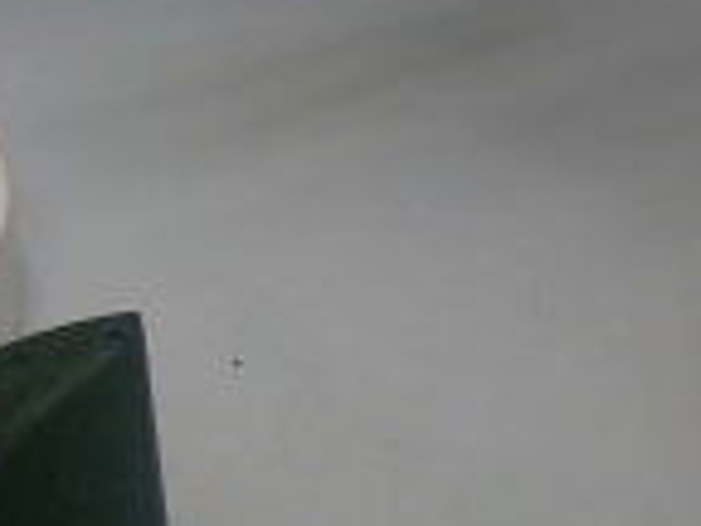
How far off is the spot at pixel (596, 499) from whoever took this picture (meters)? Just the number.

0.192

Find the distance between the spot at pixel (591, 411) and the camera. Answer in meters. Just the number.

0.209

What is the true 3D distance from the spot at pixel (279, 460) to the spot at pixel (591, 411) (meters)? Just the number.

0.063

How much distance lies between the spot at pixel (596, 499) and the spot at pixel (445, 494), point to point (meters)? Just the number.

0.029

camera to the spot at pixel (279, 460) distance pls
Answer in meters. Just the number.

0.193

